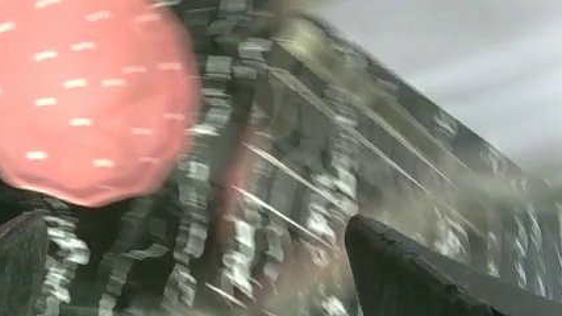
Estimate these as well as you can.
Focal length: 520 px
What's the straight-line gap from fingertip to the speckled pink plate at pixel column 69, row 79? 0.274 m
